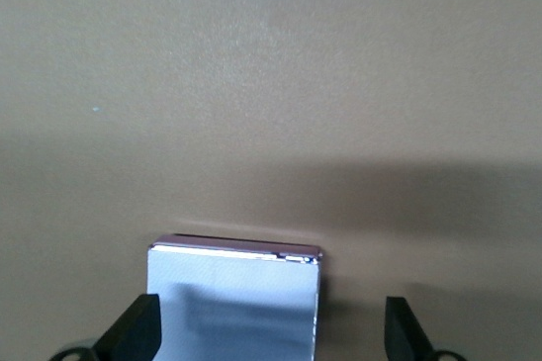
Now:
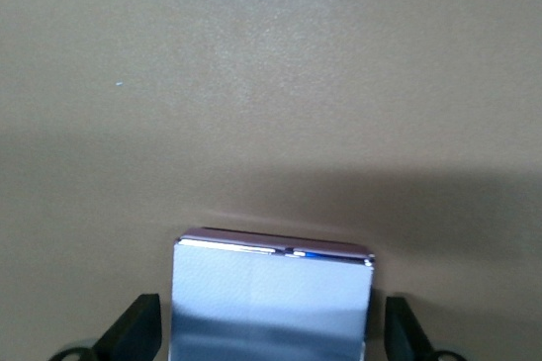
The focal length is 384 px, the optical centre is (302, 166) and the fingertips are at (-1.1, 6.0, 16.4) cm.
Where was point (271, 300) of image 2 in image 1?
[233, 296]
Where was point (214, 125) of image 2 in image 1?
[195, 128]
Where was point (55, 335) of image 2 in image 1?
[48, 335]
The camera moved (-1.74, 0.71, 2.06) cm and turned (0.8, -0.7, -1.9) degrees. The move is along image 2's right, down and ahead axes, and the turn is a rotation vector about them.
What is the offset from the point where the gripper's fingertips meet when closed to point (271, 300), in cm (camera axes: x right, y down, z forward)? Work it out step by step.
Match in image 1: (233, 296)
Lens distortion: small
Corrected for the turn = (233, 296) rotated by (-0.8, 0.7, 1.9) degrees = (233, 299)
Shift in x = 233 - 271 = -38 px
Pixels from centre = 233 - 302 = -69 px
Depth = (focal length * move right - pixels from centre * move ahead) / shift = (384 * (-1.74) - (-69) * 2.06) / (-38) = (-668.16 - (-142.14)) / (-38) = -526.02 / (-38) = 13.8 cm
Right of the camera = (x - centre x) * depth / focal length = (271 - 302) * 13.8 / 384 = -1.1 cm
Down from the camera = (y - centre y) * depth / focal length = (300 - 166) * 13.8 / 384 = 4.8 cm
Offset = (right, down, depth) - fingertips = (-1.1, 4.8, 13.8) - (-1.1, 6.0, 16.4) = (0.0, -1.2, -2.6) cm
Between the fingers? maybe
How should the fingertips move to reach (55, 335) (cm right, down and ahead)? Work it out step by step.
Match in image 1: (48, 335)
Lens distortion: small
Corrected for the turn = (48, 335) rotated by (-0.8, 0.7, 1.9) degrees = (48, 332)
Shift in x = 48 - 55 = -7 px, too small to triangulate
Depth: about 17.0 cm
Right of the camera: about -11.1 cm
Down from the camera: about 7.6 cm
Offset = (right, down, depth) - fingertips = (-11.1, 7.6, 17.0) - (-1.1, 6.0, 16.4) = (-10.0, 1.6, 0.6) cm
Between the fingers? no
